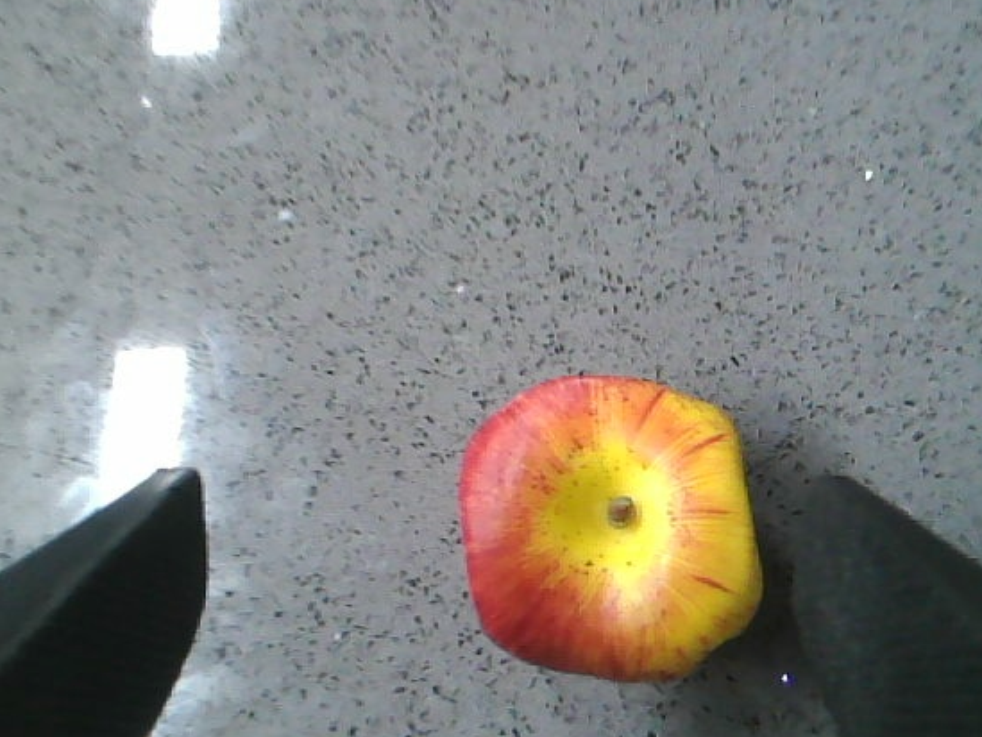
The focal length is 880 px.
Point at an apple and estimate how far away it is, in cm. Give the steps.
Position in the image: (612, 548)
Opposite edges: (593, 375), (625, 680)
Span in the image = √((625 − 593)² + (680 − 375)²) = 307 px
True span ≈ 6.1 cm
Distance from the camera = focal length × true span / span in the image = 880 × 6.1 / 307 = 17.5 cm
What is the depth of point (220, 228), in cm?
28.4
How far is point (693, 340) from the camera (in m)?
0.254
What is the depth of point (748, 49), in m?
0.283
